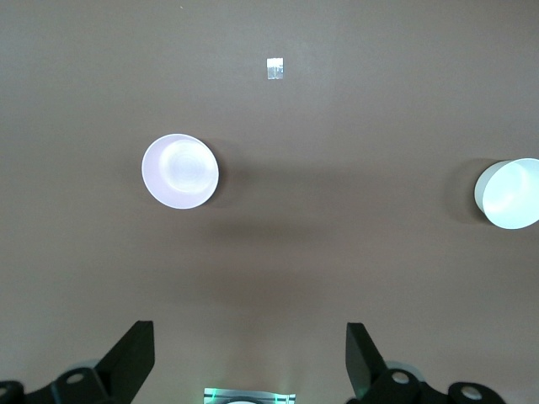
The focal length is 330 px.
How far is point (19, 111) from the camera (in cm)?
52.4
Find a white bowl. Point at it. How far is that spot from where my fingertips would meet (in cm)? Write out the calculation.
Where the fingertips would meet: at (251, 329), depth ≈ 16.4 cm
White bowl: at (180, 170), depth ≈ 55.0 cm
Ahead = object depth − fingertip depth = 55.0 − 16.4 = 38.6 cm
Right of the fingertips ≈ -14.4 cm
Down from the fingertips ≈ -12.2 cm
Distance = √(ahead² + right² + down²) = √(38.6² + (-14.4)² + (-12.2)²) = 43.0 cm
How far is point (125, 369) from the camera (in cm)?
12.2
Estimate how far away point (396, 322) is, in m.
0.64
